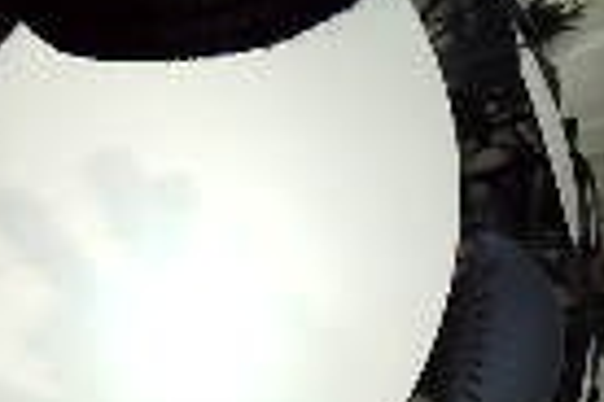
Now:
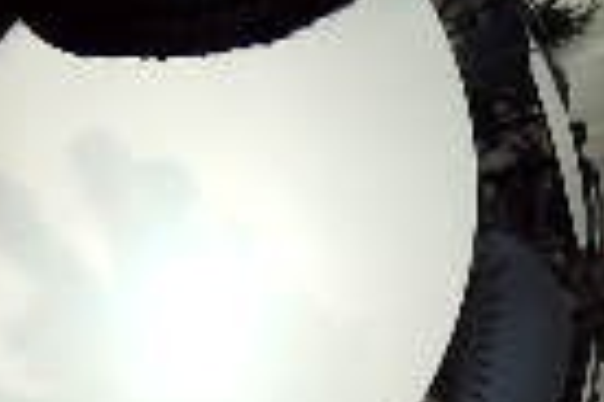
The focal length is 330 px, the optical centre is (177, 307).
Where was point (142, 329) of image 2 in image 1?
[132, 333]
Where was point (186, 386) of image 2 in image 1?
[175, 387]
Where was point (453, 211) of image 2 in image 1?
[440, 212]
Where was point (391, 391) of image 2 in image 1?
[389, 391]
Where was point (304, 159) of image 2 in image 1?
[288, 165]
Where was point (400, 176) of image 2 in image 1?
[386, 179]
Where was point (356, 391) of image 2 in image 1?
[345, 390]
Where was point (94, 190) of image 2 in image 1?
[84, 199]
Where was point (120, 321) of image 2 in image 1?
[111, 324]
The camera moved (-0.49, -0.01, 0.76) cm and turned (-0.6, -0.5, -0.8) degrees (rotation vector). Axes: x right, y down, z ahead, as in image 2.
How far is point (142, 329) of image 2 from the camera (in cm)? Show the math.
Match in image 1: (132, 333)
Lens distortion: small
Corrected for the turn = (132, 333) rotated by (0.6, 0.5, 0.8) degrees = (135, 329)
Parallax in x = 135 - 142 = -7 px, too small to triangulate
Depth by eye: about 17.8 cm
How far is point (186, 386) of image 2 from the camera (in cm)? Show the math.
Match in image 1: (175, 387)
Lens distortion: small
Corrected for the turn = (175, 387) rotated by (0.6, 0.5, 0.8) degrees = (177, 383)
Parallax in x = 177 - 186 = -9 px, too small to triangulate
Depth by eye: about 18.6 cm
